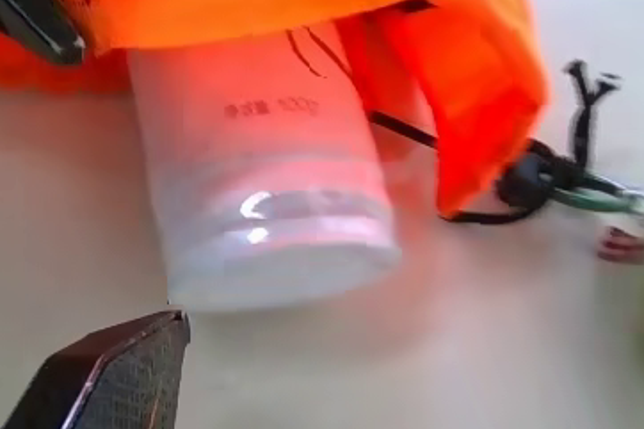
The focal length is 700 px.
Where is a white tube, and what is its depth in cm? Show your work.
Location: (264, 171)
Endpoints: (149, 189), (375, 151)
Size in the image = sqrt((375 - 149)**2 + (189 - 151)**2) = 229 px
Actual size ~ 4.4 cm
Depth = focal length * actual size / size in the image = 700 * 4.4 / 229 = 13.4 cm
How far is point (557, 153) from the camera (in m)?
0.169
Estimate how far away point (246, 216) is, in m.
0.122
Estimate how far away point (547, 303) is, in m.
0.153
